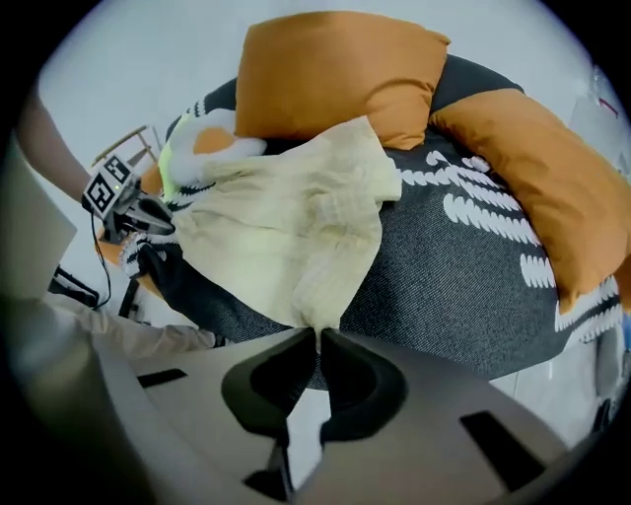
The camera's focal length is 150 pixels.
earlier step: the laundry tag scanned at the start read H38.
The surface at x=220, y=212 closer than the fabric at x=287, y=226?
No
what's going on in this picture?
a gripper is holding a pale yellow cloth over a dark, white-patterned padded surface with orange cushions on it, and another device with black and white markers is on the left.
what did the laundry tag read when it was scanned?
it read H38
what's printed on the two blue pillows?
the pillows are orange, and look plain
depth from camera for the surface at x=409, y=253
0.134 metres
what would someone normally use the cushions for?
they're for resting or leaning on comfortably.
Which has the lower depth value, the surface at x=263, y=194 or the surface at x=238, y=320?
The surface at x=238, y=320
Would you say the surface at x=224, y=237 lies more than 0.09 metres from where the camera is?
Yes
